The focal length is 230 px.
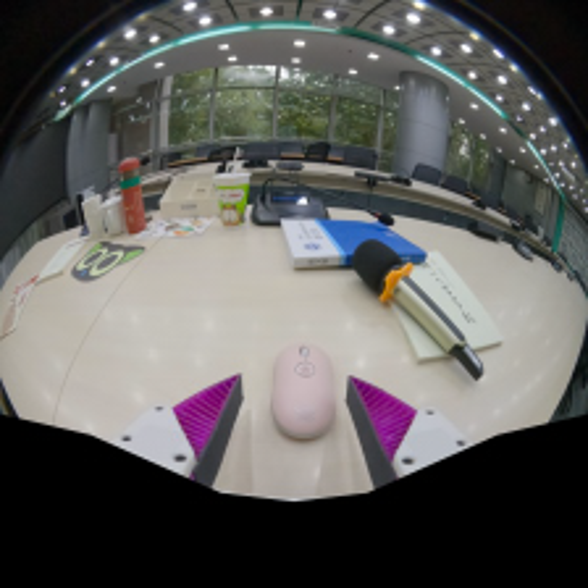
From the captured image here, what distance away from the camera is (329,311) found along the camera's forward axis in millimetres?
324

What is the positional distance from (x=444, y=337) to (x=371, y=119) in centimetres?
601.2

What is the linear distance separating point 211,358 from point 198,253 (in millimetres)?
267

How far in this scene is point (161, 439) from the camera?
0.069m

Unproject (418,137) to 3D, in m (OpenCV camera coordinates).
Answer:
(2.097, -2.623, 2.748)

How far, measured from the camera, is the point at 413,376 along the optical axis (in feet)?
0.775

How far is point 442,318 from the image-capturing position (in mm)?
252

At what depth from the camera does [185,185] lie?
2.062 feet

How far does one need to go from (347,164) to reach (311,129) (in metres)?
2.521

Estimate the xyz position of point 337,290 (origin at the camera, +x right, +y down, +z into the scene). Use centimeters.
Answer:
(6.9, -0.5, 36.6)

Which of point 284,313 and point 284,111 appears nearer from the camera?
point 284,313

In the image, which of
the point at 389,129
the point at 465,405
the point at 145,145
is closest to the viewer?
the point at 465,405

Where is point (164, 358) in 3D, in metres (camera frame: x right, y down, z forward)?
(-0.155, 0.077, 0.234)

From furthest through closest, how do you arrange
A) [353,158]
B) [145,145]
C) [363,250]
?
1. [145,145]
2. [353,158]
3. [363,250]

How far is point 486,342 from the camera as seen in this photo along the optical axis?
0.260 metres

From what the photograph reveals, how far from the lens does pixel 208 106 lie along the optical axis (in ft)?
11.231

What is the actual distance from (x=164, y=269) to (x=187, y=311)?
0.146 m

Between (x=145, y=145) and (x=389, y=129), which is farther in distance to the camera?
(x=389, y=129)

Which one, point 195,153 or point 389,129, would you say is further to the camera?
point 389,129

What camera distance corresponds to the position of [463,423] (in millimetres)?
174

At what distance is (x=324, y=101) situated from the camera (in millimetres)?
3781

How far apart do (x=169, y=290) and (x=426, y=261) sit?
513 mm

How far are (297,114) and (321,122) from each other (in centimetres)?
57.7
